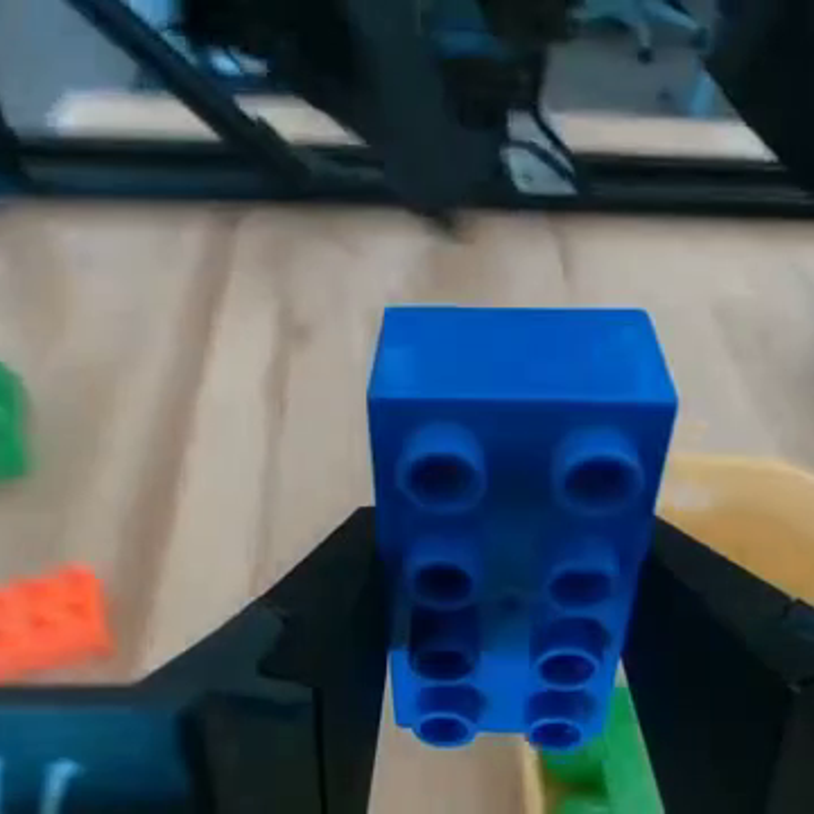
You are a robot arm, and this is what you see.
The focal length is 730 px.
estimated width of the blue brick at 523,521 (centimeters): 3.2
